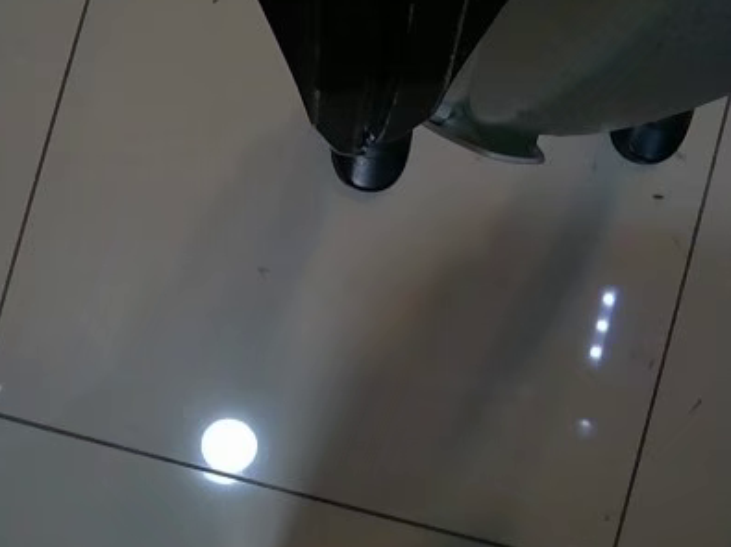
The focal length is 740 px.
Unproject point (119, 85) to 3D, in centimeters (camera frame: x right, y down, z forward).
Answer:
(-21.1, -16.1, 60.4)

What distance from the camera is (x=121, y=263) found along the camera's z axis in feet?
2.023

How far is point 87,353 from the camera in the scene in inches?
24.41

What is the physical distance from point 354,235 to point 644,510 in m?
0.362

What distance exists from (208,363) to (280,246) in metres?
0.119

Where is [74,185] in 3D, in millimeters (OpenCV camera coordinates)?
(-249, -75, 607)

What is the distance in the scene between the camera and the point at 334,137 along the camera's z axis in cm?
9.1

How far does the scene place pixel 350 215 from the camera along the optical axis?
0.634 meters

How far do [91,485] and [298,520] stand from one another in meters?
0.183

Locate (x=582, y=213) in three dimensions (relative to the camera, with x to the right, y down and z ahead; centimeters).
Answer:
(18.9, -5.4, 66.1)

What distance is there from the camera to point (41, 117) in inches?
23.60

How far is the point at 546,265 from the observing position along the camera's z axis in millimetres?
660

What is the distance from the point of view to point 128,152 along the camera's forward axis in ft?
1.999

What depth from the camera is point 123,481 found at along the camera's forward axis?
24.86 inches

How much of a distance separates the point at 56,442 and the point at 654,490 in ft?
1.742

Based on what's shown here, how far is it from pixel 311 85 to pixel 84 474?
62.6 cm

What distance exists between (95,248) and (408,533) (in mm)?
371

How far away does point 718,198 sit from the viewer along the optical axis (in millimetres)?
676
